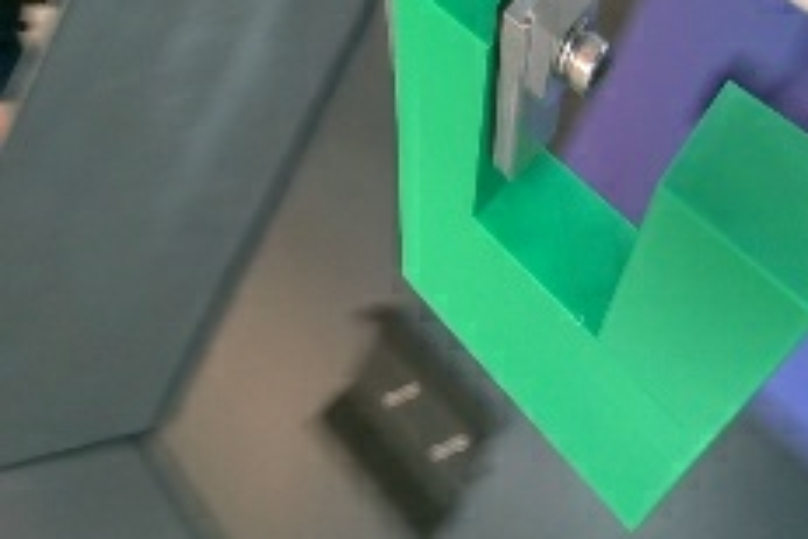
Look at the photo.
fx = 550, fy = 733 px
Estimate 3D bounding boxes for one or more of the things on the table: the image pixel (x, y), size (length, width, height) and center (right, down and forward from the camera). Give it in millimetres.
- black plastic part: [410, 421]; [122, 92, 26]; [4, 73, 447] mm

